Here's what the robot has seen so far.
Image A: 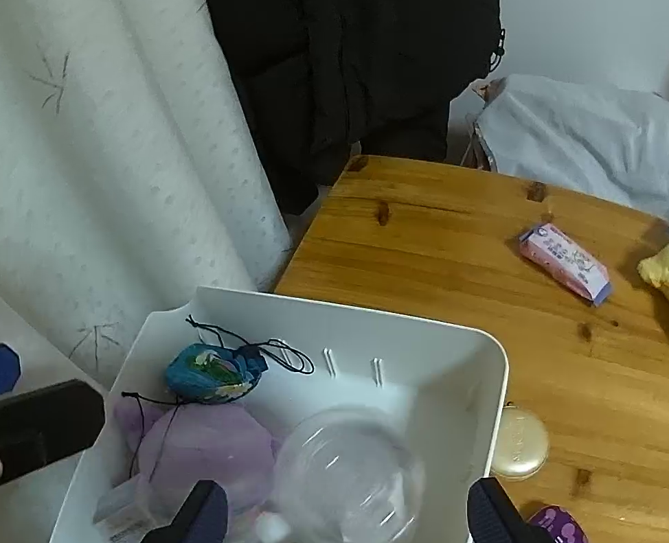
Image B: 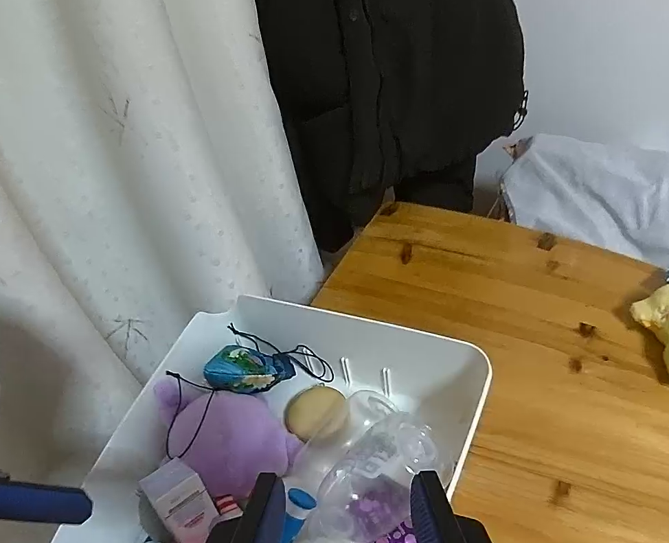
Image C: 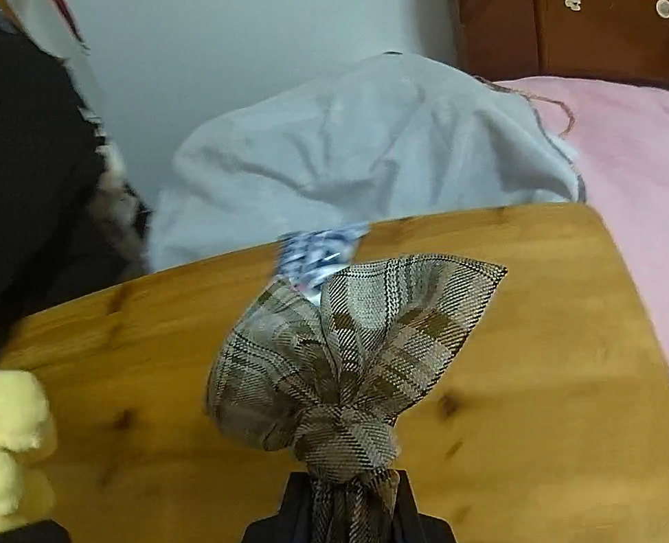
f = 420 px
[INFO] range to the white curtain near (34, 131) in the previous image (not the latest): 22.7 centimetres
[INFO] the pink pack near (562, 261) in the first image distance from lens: 33.8 centimetres
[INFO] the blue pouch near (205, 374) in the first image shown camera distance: 27.1 centimetres
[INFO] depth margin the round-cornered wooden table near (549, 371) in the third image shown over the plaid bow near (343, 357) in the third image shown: 10.7 centimetres
